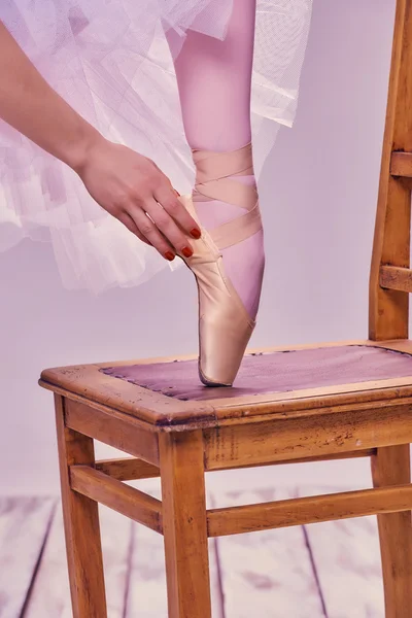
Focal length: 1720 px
How far back from the lens is the pointe shoe at (209, 266)? -> Approximately 207 centimeters.
